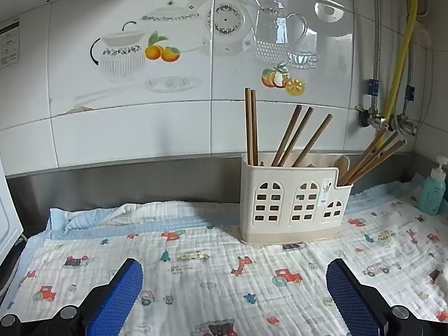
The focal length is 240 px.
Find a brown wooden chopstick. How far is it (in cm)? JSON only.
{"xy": [278, 156], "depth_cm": 33.9}
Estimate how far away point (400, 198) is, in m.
0.582
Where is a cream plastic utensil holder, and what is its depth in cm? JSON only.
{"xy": [287, 204], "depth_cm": 38.2}
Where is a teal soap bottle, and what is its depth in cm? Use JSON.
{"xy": [432, 192], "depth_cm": 49.0}
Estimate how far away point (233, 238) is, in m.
0.427
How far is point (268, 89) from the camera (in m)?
0.461
